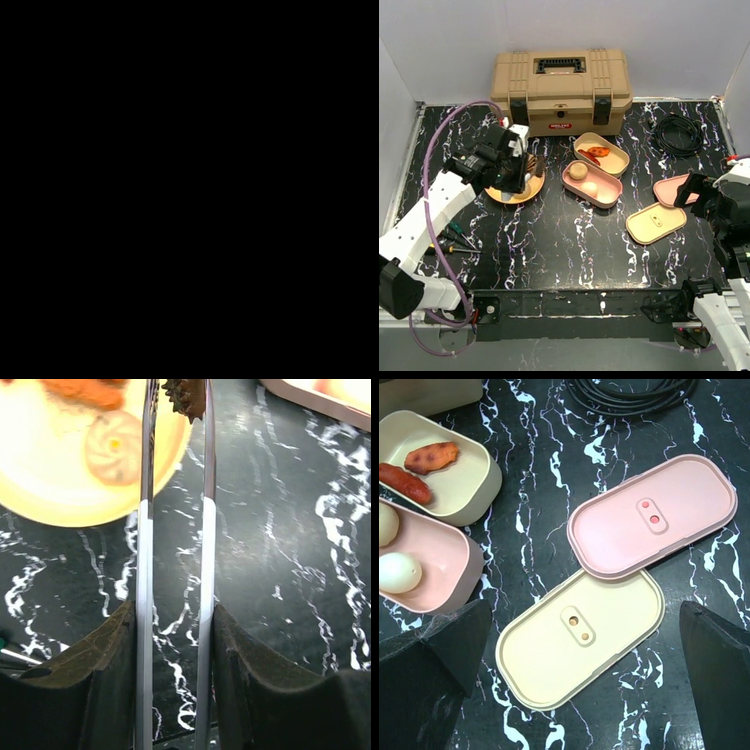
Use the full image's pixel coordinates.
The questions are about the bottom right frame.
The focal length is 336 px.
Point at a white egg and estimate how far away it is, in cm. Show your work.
Pixel: (395, 572)
Opposite edges: (396, 552), (396, 594)
Apparent size = 594 − 552 = 42 px
True size ≈ 4.7 cm
Distance = focal length × true size ÷ apparent size = 336 × 4.7 ÷ 42 = 37.6 cm
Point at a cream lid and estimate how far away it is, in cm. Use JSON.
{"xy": [612, 611], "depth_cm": 35.6}
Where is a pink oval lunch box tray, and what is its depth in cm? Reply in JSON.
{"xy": [437, 545], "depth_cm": 41.3}
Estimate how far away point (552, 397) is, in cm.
45.2
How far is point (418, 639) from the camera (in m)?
0.094
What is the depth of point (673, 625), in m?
0.347
